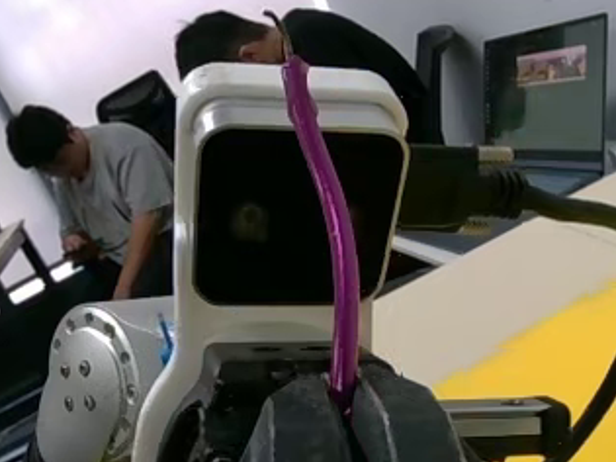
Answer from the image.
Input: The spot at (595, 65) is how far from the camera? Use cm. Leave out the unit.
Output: 121.6
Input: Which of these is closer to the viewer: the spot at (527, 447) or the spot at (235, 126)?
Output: spot at (235, 126)
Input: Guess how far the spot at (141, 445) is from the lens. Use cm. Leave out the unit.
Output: 16.6
